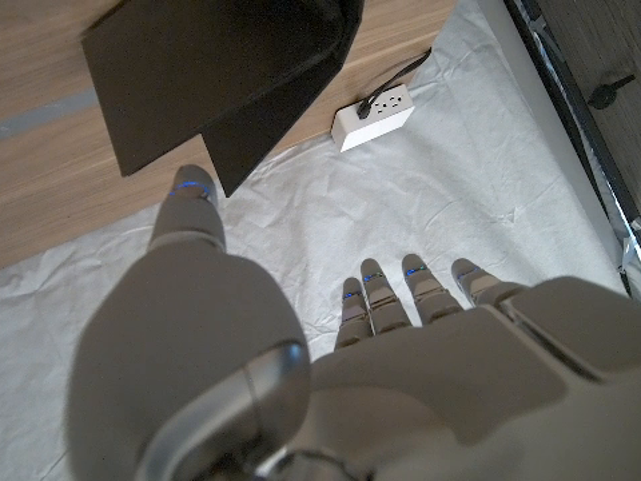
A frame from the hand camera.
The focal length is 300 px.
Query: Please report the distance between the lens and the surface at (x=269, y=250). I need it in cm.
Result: 55.1cm from the camera.
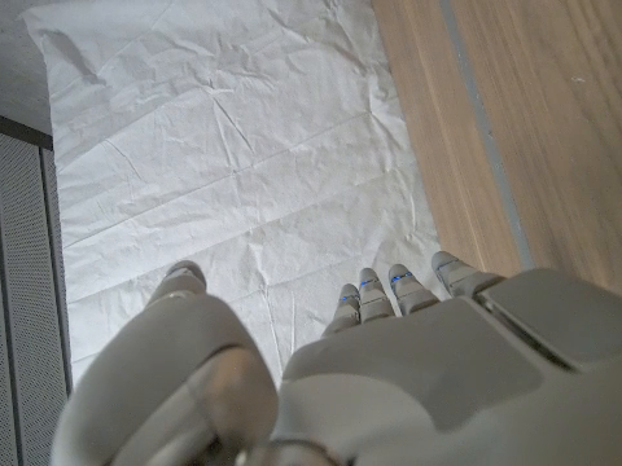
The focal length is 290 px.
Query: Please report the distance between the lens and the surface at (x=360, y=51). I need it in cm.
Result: 56.4cm from the camera.
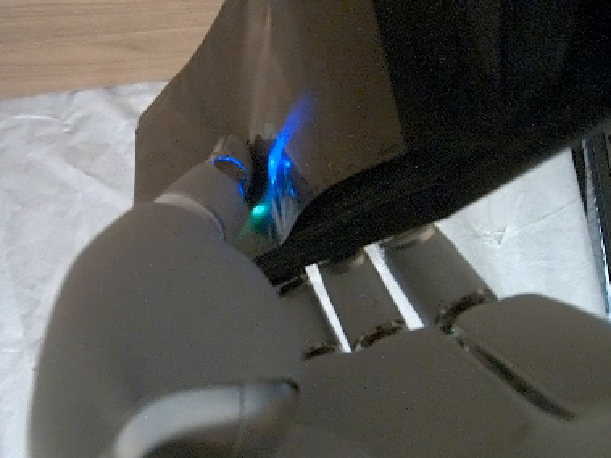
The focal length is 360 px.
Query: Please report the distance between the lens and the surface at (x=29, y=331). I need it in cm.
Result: 40.2cm from the camera.
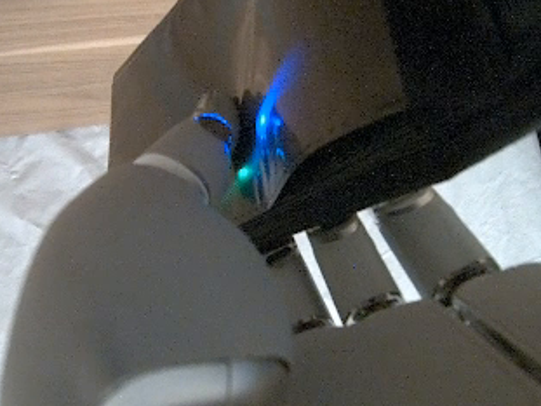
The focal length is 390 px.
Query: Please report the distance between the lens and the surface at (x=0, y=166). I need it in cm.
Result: 44.3cm from the camera.
